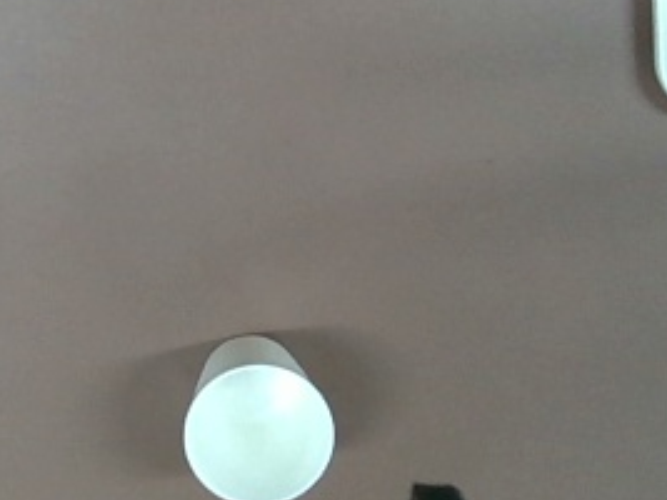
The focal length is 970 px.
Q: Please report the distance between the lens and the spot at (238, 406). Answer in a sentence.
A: The distance from the camera to the spot at (238, 406) is 48.9 centimeters.
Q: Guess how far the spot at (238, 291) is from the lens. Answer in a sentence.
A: From the lens, the spot at (238, 291) is about 57.2 centimeters away.
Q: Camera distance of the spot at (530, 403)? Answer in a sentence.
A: The camera's distance to the spot at (530, 403) comes out to 61.0 centimeters.
